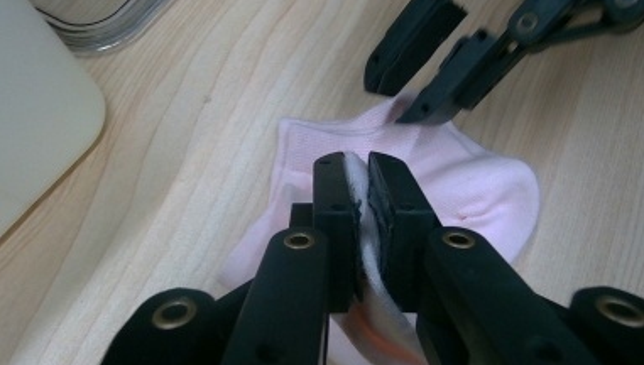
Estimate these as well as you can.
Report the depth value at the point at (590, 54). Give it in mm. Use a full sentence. From where the picture was taken, the point at (590, 54) is about 174 mm away.
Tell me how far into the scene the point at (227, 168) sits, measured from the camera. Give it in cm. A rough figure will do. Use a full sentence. The depth of the point at (227, 168) is 16 cm.
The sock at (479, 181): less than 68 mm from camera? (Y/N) N
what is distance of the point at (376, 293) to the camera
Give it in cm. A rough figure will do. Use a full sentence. The depth of the point at (376, 293) is 8 cm.
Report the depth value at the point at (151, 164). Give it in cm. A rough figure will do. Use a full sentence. From the lens, the point at (151, 164) is about 16 cm away.
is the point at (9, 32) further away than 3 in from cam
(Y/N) Y
